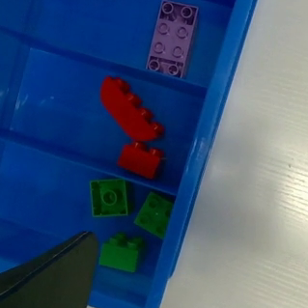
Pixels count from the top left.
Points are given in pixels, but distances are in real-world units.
Calculate the distance from the spot at (39, 117) to the spot at (153, 82). -> 11.1 cm
Calculate the distance from the spot at (87, 26) to the spot at (279, 25). -> 17.1 cm
Calculate the distance from the spot at (73, 253) to the spot at (140, 296). -> 17.0 cm
Does the spot at (17, 273) appear closer to the camera than the spot at (87, 26) in this picture? (Y/N) -> Y
what depth is the spot at (73, 253) at -> 12.8 cm
Estimate the camera's range to the spot at (39, 117). -> 37.0 cm
